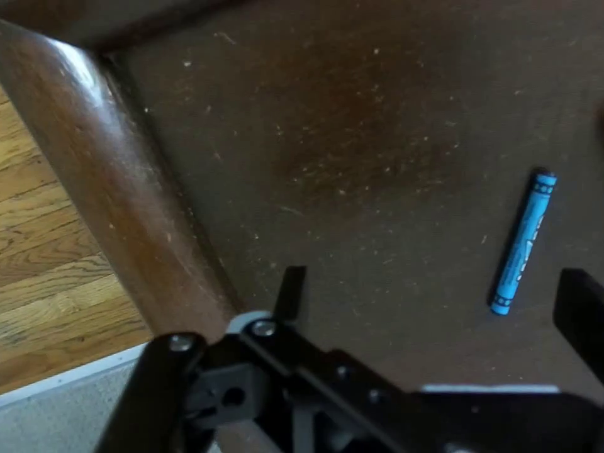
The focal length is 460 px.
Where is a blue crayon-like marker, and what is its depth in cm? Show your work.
Position in the image: (545, 178)
Endpoints: (499, 314), (547, 172)
Size in the image = √((547 − 499)² + (314 − 172)²) = 150 px
Actual size ≈ 7.6 cm
Depth = focal length × actual size ÷ size in the image = 460 × 7.6 ÷ 150 = 23.3 cm
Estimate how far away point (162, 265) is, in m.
0.202
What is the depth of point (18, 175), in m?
0.893
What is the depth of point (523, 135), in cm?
21.2
